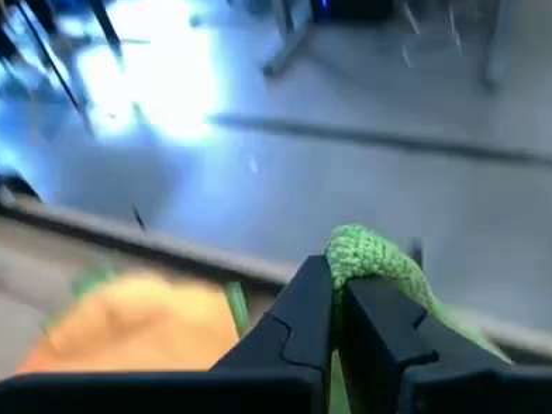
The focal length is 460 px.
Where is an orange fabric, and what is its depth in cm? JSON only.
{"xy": [149, 324], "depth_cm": 44.2}
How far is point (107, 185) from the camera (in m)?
2.13
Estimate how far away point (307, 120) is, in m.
2.27
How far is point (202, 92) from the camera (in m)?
2.62
